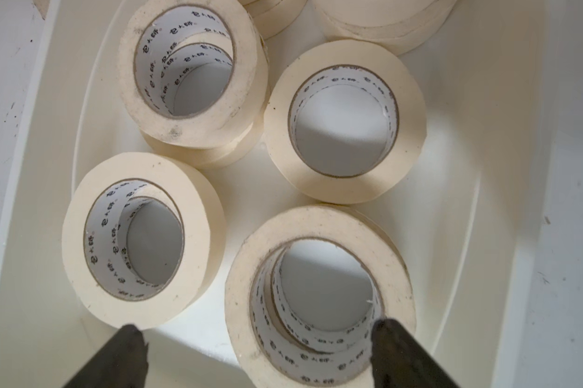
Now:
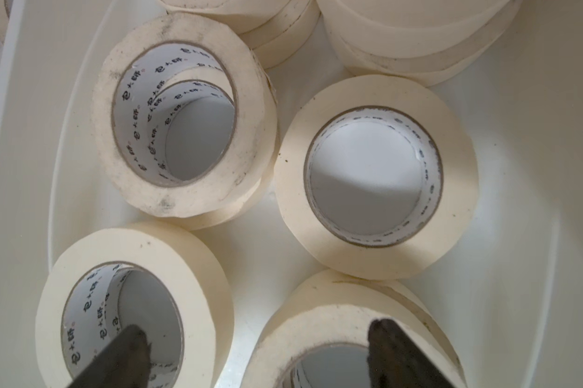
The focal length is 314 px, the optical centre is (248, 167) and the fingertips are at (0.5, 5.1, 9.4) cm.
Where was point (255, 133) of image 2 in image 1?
[249, 76]
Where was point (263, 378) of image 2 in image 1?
[246, 266]
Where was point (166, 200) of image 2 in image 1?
[175, 130]
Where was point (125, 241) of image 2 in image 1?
[140, 162]
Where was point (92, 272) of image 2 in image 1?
[111, 189]
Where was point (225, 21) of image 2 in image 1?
out of view
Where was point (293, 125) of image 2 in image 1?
[280, 80]
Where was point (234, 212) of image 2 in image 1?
[230, 150]
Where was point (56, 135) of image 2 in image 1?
[84, 84]
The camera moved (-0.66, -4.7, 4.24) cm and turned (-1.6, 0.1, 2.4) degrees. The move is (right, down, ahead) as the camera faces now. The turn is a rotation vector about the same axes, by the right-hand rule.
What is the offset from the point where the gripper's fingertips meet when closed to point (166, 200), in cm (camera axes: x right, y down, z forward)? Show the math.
In image 1: (175, 130)
Lens distortion: small
With the camera's turn undone = (175, 130) rotated by (1.6, -0.1, -2.4) degrees = (172, 124)
Shift in y = 124 - 200 = -76 px
Pixels from centre = 124 - 167 = -43 px
Depth = (focal length * move down - pixels from centre * move ahead) / shift = (314 * (-4.7) - (-43) * 4.24) / (-76) = (-1475.8 - (-182.32)) / (-76) = -1293.48 / (-76) = 17.0 cm
Right of the camera = (x - centre x) * depth / focal length = (166 - 248) * 17.0 / 314 = -4.4 cm
Down from the camera = (y - centre y) * depth / focal length = (200 - 167) * 17.0 / 314 = 1.8 cm
Offset = (right, down, depth) - fingertips = (-4.4, 1.8, 17.0) - (0.5, 5.1, 9.4) = (-4.9, -3.3, 7.6) cm
Between the fingers? no
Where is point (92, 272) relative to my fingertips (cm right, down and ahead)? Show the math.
In image 1: (111, 189)
Lens distortion: small
With the camera's turn undone = (111, 189) rotated by (1.6, -0.1, -2.4) degrees = (111, 186)
Shift in y = 186 - 272 = -86 px
Pixels from centre = 186 - 167 = 19 px
Depth = (focal length * move down - pixels from centre * move ahead) / shift = (314 * (-4.7) - 19 * 4.24) / (-86) = (-1475.8 - 80.56) / (-86) = -1556.36 / (-86) = 18.1 cm
Right of the camera ~ -9.0 cm
Down from the camera ~ 5.7 cm
Offset = (right, down, depth) - fingertips = (-9.0, 5.7, 18.1) - (0.5, 5.1, 9.4) = (-9.5, 0.6, 8.7) cm
Between the fingers? no
